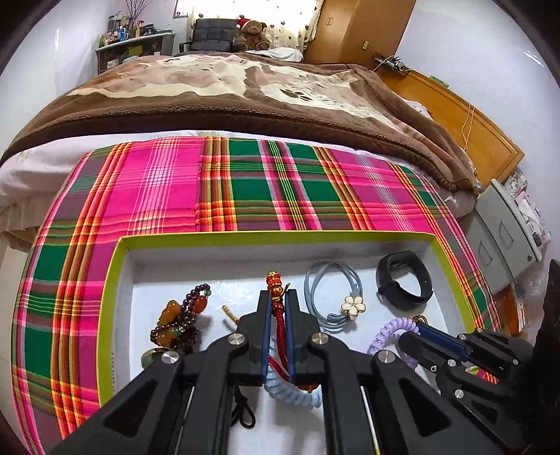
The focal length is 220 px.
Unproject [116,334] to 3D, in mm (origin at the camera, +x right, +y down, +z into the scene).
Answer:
(-92, 54, 90)

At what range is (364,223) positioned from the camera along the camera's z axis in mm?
212

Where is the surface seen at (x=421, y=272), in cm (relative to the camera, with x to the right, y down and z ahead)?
(14.4, 3.1, 17.7)

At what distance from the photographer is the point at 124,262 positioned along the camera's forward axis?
0.113 meters

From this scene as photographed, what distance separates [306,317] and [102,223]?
18.0cm

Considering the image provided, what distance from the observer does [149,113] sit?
293 millimetres

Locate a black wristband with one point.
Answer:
[403, 285]

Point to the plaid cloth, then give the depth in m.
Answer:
(210, 189), 0.192 m

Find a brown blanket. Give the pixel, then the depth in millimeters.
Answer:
(228, 91), 508 millimeters

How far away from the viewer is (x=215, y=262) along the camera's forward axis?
14.2 centimetres

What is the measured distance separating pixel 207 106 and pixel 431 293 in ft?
1.411

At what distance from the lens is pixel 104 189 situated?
0.532ft

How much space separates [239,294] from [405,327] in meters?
0.128

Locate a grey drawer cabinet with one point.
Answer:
[508,238]

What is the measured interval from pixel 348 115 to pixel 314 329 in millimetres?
693

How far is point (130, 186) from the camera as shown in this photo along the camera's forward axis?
0.173 metres

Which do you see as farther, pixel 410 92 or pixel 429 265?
pixel 410 92

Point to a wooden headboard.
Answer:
(455, 116)

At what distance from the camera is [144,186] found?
17.7cm

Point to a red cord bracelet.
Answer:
(277, 315)

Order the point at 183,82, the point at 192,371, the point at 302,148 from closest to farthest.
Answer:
the point at 192,371
the point at 302,148
the point at 183,82

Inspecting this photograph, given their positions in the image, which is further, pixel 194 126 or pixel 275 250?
pixel 194 126

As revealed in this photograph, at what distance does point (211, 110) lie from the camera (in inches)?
12.75
